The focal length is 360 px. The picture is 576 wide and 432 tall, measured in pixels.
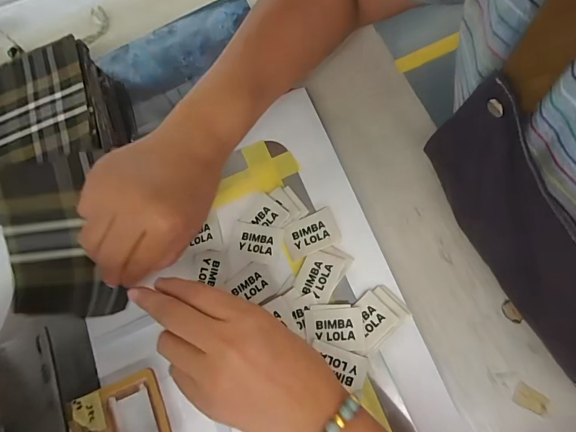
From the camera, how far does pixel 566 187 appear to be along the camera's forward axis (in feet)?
0.644

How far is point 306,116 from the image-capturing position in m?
0.366

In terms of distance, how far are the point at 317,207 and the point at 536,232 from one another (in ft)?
0.568

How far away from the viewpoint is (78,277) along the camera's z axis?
1.150ft

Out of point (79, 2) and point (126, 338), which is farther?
point (79, 2)

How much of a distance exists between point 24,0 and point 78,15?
2.24 inches

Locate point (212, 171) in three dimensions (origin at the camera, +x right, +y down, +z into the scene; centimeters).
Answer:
(-5.8, -3.4, 28.9)

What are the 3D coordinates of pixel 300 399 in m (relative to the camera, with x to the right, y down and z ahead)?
(0.008, 0.111, 0.211)

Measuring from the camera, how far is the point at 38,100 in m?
0.384

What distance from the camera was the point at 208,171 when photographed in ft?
0.942

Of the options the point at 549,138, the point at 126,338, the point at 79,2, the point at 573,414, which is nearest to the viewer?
the point at 549,138

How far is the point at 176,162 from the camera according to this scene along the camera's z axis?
0.897ft

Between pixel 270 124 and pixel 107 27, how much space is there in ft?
0.881

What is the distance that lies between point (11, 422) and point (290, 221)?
28.1 centimetres

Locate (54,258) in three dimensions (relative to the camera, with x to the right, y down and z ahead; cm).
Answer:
(-22.1, 4.2, 35.9)

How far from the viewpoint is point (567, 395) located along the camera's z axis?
0.871 feet

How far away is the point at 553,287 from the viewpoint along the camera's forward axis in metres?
0.221

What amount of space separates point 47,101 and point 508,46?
0.406 metres

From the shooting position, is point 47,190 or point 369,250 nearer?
point 369,250

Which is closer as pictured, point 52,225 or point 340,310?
point 340,310

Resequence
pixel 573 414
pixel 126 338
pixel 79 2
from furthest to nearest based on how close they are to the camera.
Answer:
pixel 79 2, pixel 126 338, pixel 573 414

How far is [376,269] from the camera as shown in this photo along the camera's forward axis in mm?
302

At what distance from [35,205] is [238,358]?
268 millimetres
